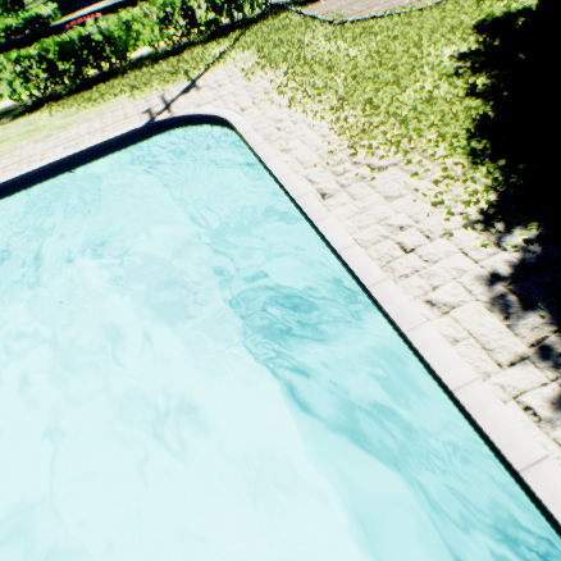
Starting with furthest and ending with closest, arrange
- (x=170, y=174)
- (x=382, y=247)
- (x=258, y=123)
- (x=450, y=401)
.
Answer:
1. (x=170, y=174)
2. (x=258, y=123)
3. (x=382, y=247)
4. (x=450, y=401)

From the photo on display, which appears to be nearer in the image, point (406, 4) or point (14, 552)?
point (14, 552)

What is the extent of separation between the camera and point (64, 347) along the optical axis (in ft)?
33.6

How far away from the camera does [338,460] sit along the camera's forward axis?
637 centimetres

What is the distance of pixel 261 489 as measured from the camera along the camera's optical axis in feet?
20.9

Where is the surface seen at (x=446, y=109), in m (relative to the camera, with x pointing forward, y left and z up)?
(7.72, -3.20, 3.30)

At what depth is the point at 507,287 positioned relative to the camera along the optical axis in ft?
15.5

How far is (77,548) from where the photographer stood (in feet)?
21.5

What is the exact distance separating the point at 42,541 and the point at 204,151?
32.1 feet

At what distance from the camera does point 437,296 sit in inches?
193

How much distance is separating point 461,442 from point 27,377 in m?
9.54

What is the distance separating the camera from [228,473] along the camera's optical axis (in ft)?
22.1

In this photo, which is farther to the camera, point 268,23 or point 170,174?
point 268,23

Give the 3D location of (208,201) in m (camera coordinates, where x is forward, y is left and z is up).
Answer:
(13.57, 2.38, 2.64)

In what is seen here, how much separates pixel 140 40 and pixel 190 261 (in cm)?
1126

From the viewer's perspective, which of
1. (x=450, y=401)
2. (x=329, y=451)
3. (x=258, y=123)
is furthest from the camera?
(x=258, y=123)

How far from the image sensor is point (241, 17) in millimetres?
18012

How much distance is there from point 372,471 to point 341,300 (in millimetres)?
2791

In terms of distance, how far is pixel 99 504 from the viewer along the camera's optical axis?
6.99m

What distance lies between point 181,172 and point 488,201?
9.58 metres

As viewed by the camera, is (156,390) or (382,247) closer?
(382,247)

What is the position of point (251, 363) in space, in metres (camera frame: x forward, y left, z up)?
(8.23, 0.56, -1.63)

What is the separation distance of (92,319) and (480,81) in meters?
10.7
